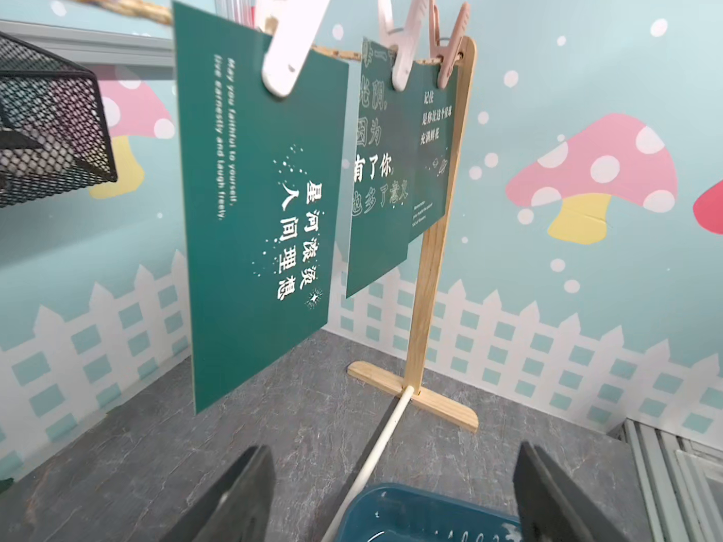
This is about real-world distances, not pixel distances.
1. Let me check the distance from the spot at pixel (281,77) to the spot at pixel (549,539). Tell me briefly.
Somewhere around 0.157 m.
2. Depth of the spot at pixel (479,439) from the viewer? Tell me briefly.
Somewhere near 0.491 m.
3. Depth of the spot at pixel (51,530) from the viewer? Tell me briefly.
Somewhere near 0.390 m.
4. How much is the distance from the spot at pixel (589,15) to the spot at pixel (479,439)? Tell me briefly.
Close to 0.522 m.
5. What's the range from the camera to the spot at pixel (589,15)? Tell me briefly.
0.366 m, roughly.
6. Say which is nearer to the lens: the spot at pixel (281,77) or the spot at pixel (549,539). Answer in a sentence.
That's the spot at pixel (549,539).
